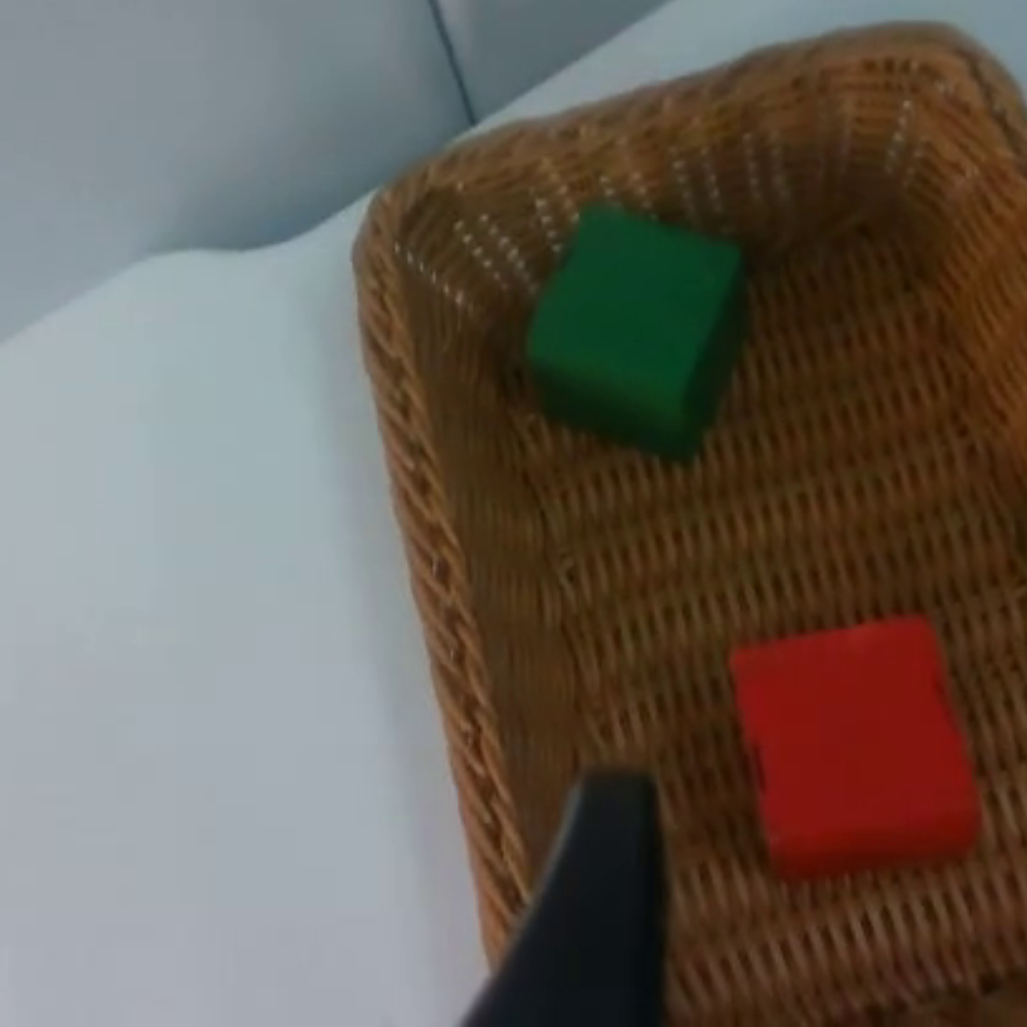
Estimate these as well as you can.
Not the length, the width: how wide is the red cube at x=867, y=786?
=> 4.8 centimetres
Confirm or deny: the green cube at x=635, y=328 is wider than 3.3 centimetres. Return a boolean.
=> true
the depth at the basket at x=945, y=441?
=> 45.2 centimetres
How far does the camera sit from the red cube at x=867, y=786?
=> 36.2 centimetres
